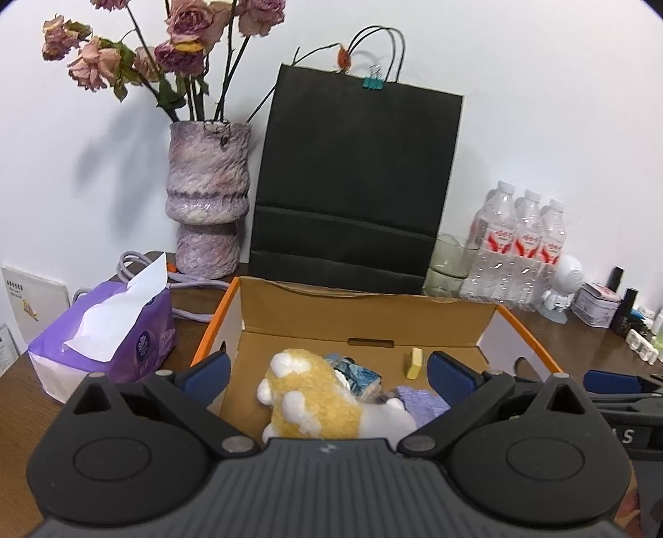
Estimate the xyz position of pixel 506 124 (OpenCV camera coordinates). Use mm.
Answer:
(314, -272, 433)

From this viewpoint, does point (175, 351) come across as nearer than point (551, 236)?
Yes

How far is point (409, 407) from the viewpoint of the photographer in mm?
252

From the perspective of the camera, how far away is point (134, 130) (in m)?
0.46

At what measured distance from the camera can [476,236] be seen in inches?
19.54

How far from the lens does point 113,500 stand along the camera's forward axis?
0.03 m

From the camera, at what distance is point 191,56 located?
0.837ft

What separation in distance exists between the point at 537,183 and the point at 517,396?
559mm

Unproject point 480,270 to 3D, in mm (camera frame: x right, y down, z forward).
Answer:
(264, -13, 495)

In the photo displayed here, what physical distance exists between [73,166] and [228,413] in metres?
0.66

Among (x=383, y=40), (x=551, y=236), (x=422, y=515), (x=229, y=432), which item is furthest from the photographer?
(x=551, y=236)

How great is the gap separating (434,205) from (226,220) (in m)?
0.29

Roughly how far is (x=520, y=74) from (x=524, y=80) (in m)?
0.01

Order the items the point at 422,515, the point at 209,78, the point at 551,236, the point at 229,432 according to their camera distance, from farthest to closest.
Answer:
the point at 551,236 → the point at 209,78 → the point at 229,432 → the point at 422,515

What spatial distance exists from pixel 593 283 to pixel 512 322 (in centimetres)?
44.4

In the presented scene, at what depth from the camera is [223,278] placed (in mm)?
470

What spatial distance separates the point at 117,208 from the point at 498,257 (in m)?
0.75

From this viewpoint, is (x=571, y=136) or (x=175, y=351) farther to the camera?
(x=571, y=136)

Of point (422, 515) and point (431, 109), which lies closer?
point (422, 515)

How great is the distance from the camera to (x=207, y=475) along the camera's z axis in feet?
0.15

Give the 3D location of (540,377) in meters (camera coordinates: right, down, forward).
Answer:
(0.223, 0.105, 0.258)

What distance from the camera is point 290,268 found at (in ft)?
1.42

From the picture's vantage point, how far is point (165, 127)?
463 millimetres
